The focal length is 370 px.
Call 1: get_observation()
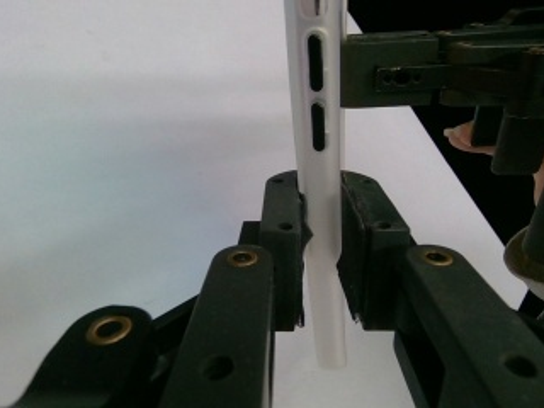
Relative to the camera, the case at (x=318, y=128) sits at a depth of 93 millimeters.
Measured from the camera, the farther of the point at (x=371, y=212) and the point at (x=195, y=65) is the point at (x=195, y=65).
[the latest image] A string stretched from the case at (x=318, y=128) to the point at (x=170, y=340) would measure 59 millimeters.
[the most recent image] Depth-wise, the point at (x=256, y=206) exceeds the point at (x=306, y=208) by 159 millimeters.
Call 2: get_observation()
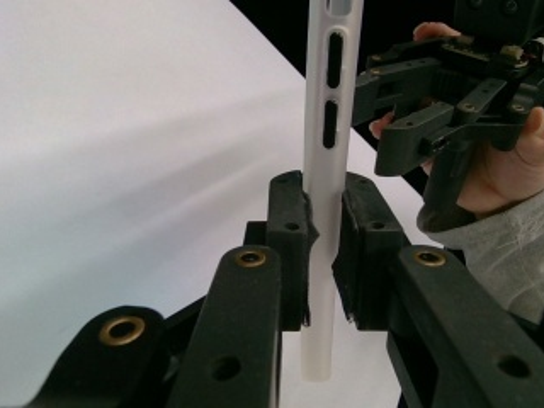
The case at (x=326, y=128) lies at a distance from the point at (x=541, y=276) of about 264 millimeters.
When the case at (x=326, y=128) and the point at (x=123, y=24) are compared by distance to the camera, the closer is the case at (x=326, y=128).
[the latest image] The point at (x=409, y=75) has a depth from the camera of 201 millimeters.
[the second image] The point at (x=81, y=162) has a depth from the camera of 258 millimeters.
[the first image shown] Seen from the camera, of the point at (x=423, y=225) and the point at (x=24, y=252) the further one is the point at (x=423, y=225).
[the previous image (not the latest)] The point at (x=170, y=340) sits 68 millimeters from the camera.
